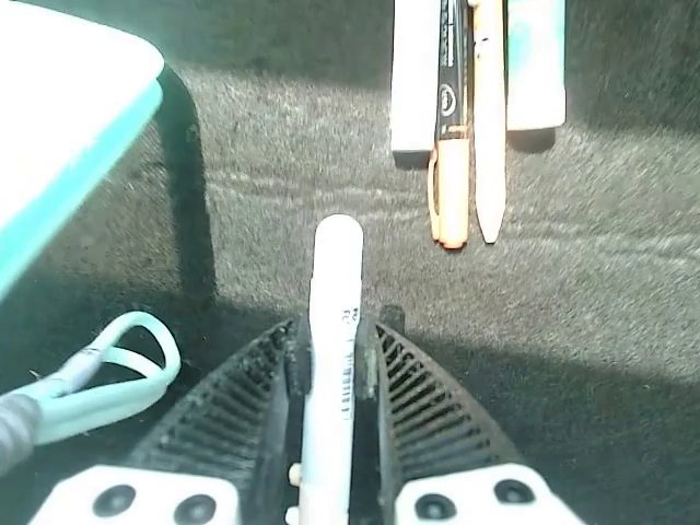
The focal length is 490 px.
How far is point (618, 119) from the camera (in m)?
0.20
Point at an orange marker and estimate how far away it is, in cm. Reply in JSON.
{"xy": [451, 143], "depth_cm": 20.3}
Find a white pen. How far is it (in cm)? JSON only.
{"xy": [330, 284], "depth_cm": 13.9}
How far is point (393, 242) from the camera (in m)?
0.21
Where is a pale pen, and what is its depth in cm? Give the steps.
Location: (489, 131)
Endpoints: (474, 121), (506, 120)
Apparent size = √((506 - 474)² + (121 - 120)²) = 32 px
Actual size ≈ 1.3 cm
Distance = focal length × actual size / apparent size = 490 × 1.3 / 32 = 19.9 cm
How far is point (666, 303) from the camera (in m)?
0.21
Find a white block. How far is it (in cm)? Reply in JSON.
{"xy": [415, 77], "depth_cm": 19.8}
